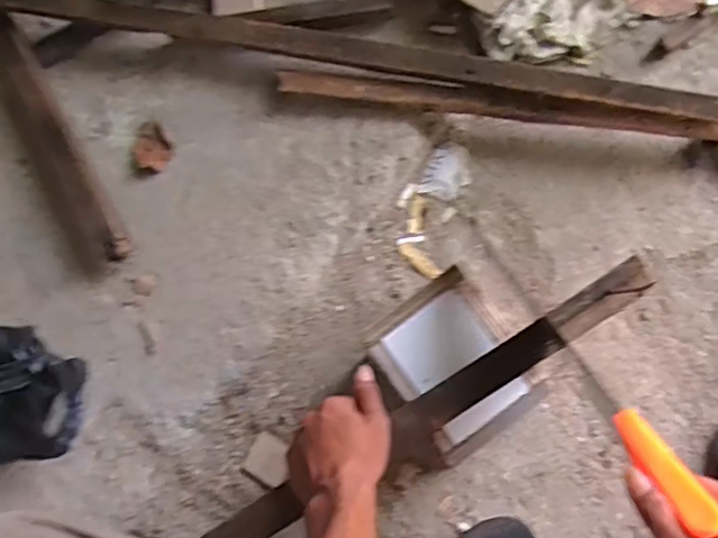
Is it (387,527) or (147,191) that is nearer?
(387,527)

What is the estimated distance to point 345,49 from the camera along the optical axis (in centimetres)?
75.8

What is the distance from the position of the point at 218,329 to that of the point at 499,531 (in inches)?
14.28

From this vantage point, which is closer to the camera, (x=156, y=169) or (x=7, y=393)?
(x=7, y=393)

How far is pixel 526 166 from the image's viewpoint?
0.786 meters

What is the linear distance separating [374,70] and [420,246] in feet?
0.673

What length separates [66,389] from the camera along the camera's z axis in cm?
67.8

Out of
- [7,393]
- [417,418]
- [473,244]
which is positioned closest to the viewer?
[417,418]

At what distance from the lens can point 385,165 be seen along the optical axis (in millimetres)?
767

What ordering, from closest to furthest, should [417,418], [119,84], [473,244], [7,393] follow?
[417,418] → [7,393] → [473,244] → [119,84]

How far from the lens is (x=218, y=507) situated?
0.729 meters

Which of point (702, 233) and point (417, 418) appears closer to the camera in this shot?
point (417, 418)

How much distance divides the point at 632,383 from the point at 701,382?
0.077 meters

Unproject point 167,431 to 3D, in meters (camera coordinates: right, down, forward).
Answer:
(-0.198, 0.172, 0.723)

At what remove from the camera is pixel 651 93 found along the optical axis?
702mm

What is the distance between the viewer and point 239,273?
0.745 metres

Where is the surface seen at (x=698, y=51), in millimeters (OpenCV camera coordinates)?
(412, -266, 779)

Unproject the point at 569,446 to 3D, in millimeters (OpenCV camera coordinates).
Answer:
(226, 191, 690)

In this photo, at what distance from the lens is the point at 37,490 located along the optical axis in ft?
2.354

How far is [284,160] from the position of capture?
0.780m

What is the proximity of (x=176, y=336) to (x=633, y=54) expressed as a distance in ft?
2.058

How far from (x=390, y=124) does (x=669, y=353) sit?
1.338ft

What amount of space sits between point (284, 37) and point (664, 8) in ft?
1.516
